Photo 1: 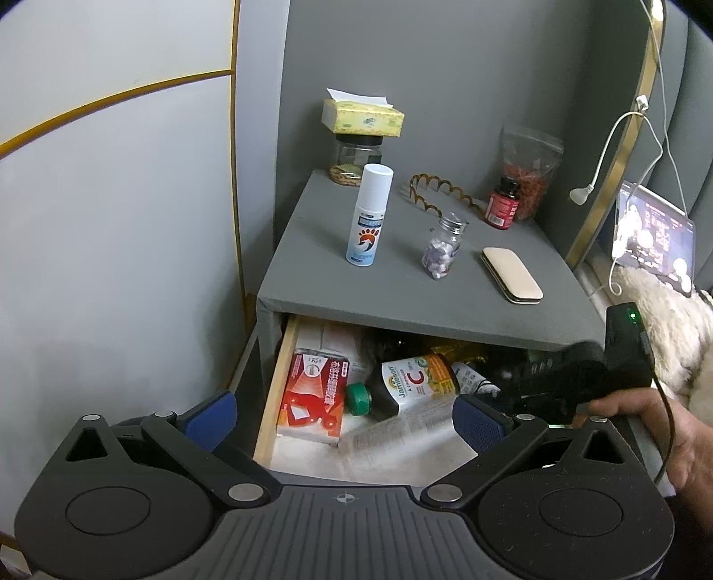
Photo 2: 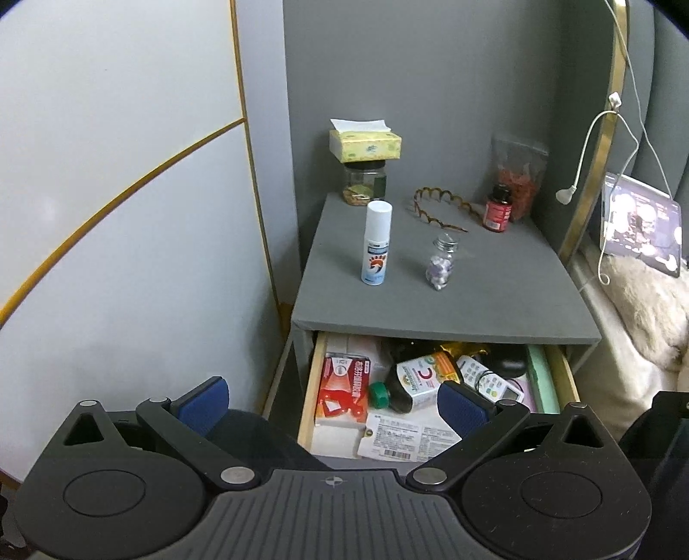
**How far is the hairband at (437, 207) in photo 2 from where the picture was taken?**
66.2 centimetres

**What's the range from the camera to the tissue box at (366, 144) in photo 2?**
55.4 centimetres

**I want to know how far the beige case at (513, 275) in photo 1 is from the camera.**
42.6 centimetres

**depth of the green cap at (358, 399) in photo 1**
38.6 centimetres

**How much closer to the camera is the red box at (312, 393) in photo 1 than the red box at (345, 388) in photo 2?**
7.9 centimetres

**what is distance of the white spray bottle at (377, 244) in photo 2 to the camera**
42.7 centimetres

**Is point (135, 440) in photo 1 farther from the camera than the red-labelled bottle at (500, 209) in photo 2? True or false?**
false

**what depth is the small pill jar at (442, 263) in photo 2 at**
44.3 centimetres

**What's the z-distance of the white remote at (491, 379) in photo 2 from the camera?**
49.4 centimetres

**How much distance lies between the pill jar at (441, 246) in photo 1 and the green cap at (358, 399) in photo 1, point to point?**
21.3 centimetres

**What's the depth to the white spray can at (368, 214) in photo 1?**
35.8 centimetres

